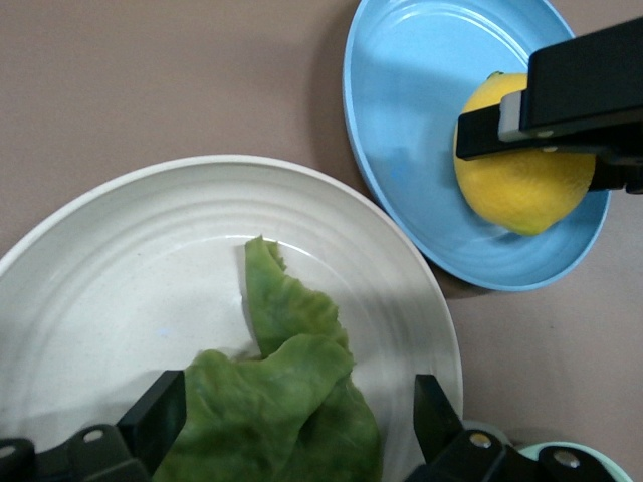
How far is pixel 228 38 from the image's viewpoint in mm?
188

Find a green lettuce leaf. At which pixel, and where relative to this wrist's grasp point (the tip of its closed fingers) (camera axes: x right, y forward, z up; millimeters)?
[281, 396], offset (-6, -15, 4)

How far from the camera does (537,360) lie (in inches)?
9.46

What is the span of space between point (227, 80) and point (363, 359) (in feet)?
0.489

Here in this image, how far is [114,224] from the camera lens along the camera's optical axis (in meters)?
0.143

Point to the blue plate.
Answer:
(401, 131)

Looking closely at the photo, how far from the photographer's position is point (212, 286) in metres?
0.166

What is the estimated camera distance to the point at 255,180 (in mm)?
163

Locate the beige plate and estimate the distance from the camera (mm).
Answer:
(112, 292), 149 mm

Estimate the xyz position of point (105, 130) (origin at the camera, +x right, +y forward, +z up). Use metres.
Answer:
(-0.091, 0.162, 0.048)

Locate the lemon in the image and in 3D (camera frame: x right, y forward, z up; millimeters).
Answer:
[523,187], at (93, 181, 27)

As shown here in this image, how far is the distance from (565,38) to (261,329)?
0.882 feet

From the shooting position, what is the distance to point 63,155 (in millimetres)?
154

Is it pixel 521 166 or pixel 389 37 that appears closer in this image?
pixel 521 166

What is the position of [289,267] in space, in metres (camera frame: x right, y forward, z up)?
(-0.016, 0.179, -0.010)

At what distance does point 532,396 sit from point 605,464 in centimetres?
4.5

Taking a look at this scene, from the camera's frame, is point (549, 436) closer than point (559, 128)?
No

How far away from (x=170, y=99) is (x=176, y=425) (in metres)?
0.136

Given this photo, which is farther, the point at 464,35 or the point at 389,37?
the point at 464,35

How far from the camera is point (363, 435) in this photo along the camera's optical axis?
0.174 meters

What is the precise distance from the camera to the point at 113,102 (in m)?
0.164
